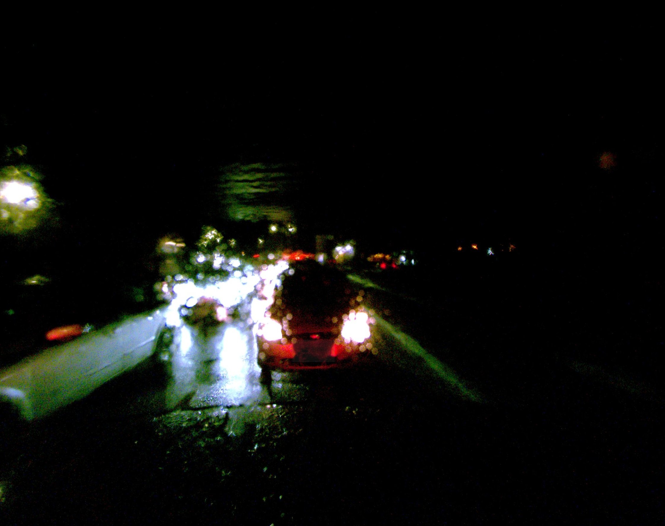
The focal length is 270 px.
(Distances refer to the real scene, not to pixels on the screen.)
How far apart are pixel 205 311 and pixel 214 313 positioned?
27 centimetres

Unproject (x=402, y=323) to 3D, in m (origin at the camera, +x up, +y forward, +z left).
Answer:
(-1.43, 6.53, -1.66)

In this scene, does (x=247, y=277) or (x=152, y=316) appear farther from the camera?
(x=247, y=277)

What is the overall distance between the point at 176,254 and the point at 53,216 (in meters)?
11.6

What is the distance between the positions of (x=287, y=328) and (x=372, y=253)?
70537 mm

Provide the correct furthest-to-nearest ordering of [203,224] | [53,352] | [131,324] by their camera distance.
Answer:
1. [203,224]
2. [131,324]
3. [53,352]

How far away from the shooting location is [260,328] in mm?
3793

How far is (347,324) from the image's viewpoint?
382 cm

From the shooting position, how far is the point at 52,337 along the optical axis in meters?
2.51

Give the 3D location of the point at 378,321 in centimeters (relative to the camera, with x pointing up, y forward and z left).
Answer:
(-145, 684, -114)

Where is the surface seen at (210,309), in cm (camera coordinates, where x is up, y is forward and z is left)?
(-137, 790, 366)

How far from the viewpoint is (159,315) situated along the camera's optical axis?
414cm

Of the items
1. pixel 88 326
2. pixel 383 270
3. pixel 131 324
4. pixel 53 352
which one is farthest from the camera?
pixel 383 270

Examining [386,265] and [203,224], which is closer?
[203,224]

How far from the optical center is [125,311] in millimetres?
3888

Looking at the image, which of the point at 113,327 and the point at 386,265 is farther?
the point at 386,265

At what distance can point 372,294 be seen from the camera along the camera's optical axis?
11941mm

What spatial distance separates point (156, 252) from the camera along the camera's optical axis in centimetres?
2019

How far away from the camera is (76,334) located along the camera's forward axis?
7.88ft

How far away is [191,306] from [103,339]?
17.0 feet

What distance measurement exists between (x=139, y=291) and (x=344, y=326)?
10.3 ft

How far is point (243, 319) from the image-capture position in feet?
26.5

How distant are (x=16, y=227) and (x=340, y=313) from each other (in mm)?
14346
